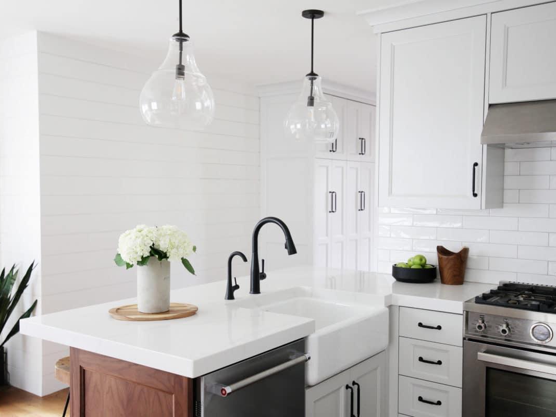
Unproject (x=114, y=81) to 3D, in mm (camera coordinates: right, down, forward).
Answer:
(-1287, -1005, 4180)

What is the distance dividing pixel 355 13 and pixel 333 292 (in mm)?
1717

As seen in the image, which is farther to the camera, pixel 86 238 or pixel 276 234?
pixel 276 234

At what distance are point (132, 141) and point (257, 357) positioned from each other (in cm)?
297

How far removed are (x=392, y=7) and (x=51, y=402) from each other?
136 inches

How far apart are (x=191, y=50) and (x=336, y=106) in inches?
146

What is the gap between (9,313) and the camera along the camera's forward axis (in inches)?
148

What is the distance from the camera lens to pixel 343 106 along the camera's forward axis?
5.65 m

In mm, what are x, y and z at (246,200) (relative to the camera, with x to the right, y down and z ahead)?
(-327, -84, 5553)

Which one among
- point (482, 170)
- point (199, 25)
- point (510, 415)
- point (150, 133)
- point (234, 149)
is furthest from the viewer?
point (234, 149)

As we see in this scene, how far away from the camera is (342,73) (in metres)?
5.00

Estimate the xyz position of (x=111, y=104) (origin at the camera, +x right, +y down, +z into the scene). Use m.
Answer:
(-1.30, -0.82, 4.16)

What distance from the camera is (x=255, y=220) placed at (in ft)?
18.6

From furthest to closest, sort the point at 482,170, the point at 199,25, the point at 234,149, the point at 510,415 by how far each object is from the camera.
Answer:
the point at 234,149 → the point at 199,25 → the point at 482,170 → the point at 510,415

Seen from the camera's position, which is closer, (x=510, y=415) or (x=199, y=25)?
(x=510, y=415)

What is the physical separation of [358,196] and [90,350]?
4.59 m

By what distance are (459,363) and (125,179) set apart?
2868 mm

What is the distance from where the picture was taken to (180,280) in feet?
15.5

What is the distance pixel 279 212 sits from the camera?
560cm

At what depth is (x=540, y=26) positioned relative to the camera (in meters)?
2.70

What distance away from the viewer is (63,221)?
151 inches

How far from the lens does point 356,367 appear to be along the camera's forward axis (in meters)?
2.33
